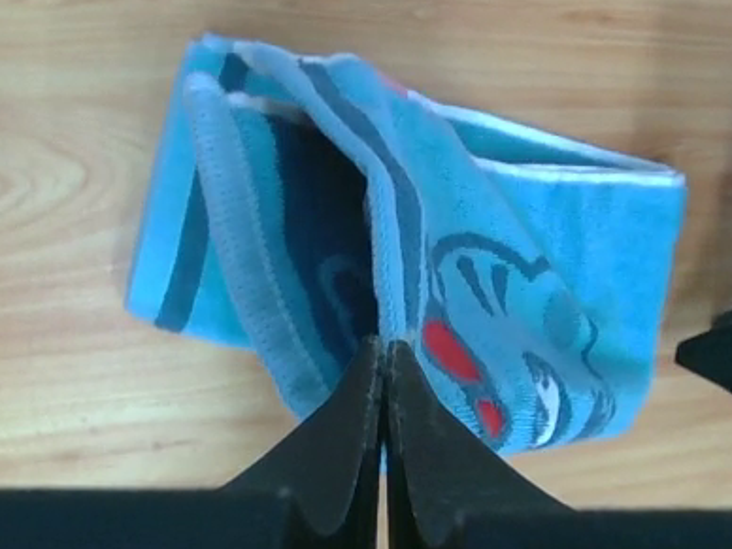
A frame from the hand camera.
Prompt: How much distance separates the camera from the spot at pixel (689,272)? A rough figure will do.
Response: 15 inches

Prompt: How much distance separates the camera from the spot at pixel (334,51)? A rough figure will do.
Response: 13 inches

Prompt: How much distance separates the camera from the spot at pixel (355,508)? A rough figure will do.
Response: 3 inches

